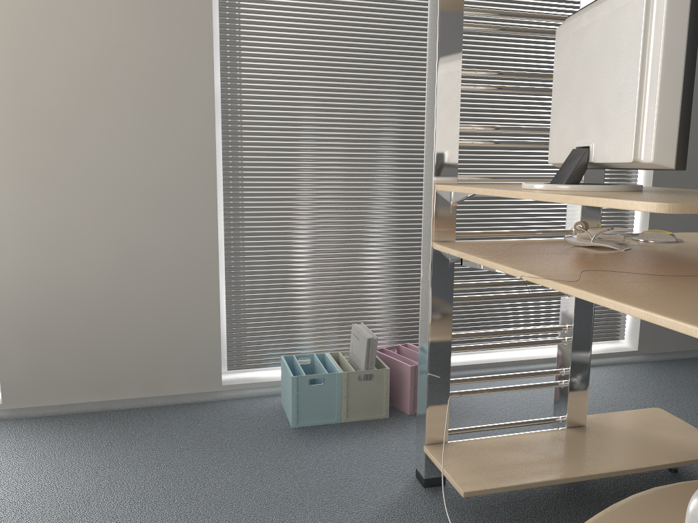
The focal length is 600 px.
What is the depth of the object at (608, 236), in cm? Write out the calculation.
Edge pixels: (573, 235), (628, 239)
Real size ≈ 15.0 cm
Apparent size = √((628 - 573)² + (239 - 235)²) = 55 px
Distance from the camera = focal length × real size / apparent size = 600 × 15.0 / 55 = 163.6 cm
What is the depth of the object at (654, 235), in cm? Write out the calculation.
Edge pixels: (632, 237), (682, 240)
Real size ≈ 14.3 cm
Apparent size = √((682 - 632)² + (240 - 237)²) = 50 px
Distance from the camera = focal length × real size / apparent size = 600 × 14.3 / 50 = 171.6 cm
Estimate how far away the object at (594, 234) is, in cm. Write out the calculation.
Edge pixels: (564, 238), (630, 248)
Real size ≈ 17.5 cm
Apparent size = √((630 - 564)² + (248 - 238)²) = 67 px
Distance from the camera = focal length × real size / apparent size = 600 × 17.5 / 67 = 156.7 cm
